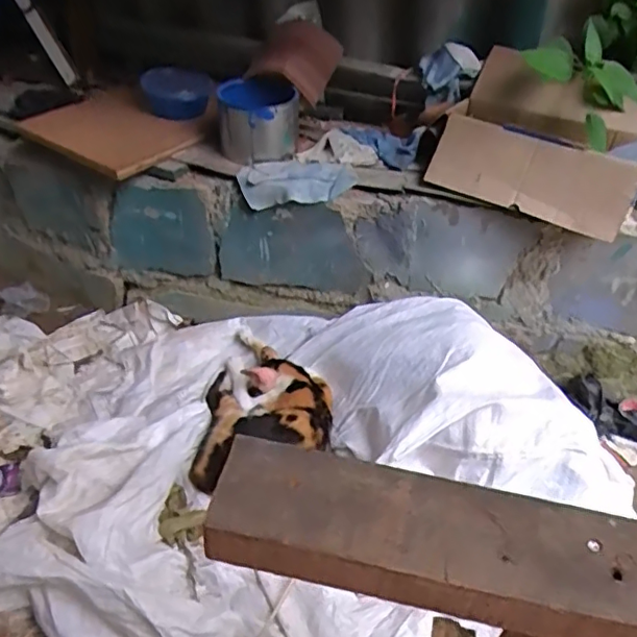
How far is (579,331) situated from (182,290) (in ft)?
2.575

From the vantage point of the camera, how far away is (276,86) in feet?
3.831

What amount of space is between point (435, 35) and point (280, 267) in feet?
1.902

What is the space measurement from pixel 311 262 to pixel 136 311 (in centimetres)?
41.9

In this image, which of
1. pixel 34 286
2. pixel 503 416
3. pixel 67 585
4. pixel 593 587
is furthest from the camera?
pixel 34 286

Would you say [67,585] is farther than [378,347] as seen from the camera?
No

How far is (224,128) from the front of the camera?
3.759 ft

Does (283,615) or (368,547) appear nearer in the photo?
(368,547)

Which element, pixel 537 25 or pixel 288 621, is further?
pixel 537 25

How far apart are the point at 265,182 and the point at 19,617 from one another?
0.792 metres

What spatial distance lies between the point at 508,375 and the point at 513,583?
72.6 cm

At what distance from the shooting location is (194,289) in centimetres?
122.9

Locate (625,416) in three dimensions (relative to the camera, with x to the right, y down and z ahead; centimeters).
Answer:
(57.3, 18.3, 112.0)

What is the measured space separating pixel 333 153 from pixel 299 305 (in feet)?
1.011

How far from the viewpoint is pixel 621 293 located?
3.498 feet

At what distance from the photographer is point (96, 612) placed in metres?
0.785

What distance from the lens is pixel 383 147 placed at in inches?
45.45

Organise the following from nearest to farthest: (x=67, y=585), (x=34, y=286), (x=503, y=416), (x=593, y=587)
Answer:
1. (x=593, y=587)
2. (x=67, y=585)
3. (x=503, y=416)
4. (x=34, y=286)

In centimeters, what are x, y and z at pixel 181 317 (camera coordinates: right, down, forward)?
(-29.1, -0.2, 126.6)

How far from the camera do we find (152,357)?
1220 mm

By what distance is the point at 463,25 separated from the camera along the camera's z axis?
3.992 ft

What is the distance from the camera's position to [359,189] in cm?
109.1

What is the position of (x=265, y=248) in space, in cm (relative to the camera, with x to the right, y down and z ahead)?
(-10.5, -13.7, 116.8)
